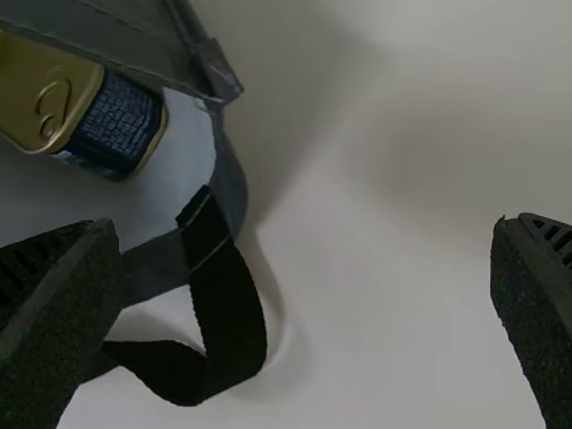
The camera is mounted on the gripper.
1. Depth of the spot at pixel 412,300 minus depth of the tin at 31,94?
-7.2cm
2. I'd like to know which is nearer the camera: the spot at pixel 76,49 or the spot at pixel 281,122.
the spot at pixel 76,49
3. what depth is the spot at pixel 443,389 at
18.0cm
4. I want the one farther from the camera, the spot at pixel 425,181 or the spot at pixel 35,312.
the spot at pixel 425,181
